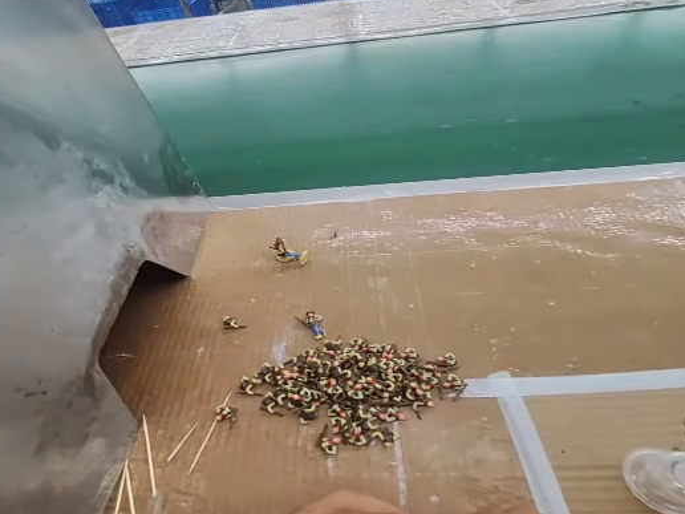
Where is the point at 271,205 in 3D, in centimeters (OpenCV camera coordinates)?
(-8.0, -7.6, 45.7)

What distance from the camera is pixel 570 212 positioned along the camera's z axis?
40.6 centimetres

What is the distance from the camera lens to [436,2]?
37.31 inches

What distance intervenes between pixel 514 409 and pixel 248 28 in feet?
3.719

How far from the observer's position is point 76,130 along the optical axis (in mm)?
240

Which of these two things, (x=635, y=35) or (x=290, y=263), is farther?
(x=635, y=35)

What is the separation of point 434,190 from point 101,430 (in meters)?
0.377

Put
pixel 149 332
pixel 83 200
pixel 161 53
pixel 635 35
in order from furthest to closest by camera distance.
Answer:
pixel 161 53
pixel 635 35
pixel 149 332
pixel 83 200

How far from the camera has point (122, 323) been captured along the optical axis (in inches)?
14.33

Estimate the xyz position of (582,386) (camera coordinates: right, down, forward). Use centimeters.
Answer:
(15.4, 11.0, 29.1)

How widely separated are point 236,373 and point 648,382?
27.7 centimetres

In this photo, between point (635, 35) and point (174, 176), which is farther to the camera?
point (635, 35)

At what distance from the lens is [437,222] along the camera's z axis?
411mm

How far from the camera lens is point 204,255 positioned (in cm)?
41.1

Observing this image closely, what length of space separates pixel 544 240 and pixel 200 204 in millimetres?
330

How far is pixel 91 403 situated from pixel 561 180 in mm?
462

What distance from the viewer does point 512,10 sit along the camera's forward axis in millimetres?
854

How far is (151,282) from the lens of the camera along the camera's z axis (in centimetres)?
39.2

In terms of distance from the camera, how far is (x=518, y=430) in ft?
0.899

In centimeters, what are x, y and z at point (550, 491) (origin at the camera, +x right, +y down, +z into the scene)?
(11.3, 17.0, 25.1)

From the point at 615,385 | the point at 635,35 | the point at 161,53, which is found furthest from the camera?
the point at 161,53

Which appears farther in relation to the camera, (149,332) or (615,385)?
(149,332)

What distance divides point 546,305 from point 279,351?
20.9 cm
